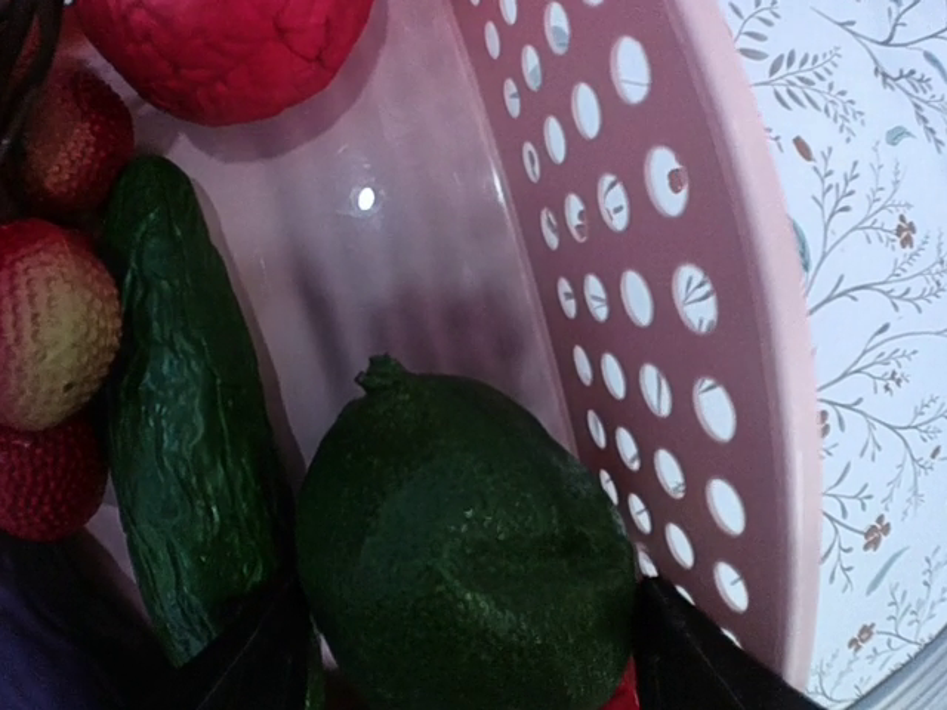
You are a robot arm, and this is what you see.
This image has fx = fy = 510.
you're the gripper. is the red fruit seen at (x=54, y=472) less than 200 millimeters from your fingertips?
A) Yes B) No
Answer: A)
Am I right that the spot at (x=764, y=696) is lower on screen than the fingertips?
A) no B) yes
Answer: B)
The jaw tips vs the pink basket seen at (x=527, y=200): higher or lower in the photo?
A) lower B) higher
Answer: A)
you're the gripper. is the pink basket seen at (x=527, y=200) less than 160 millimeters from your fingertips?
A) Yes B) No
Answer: A)
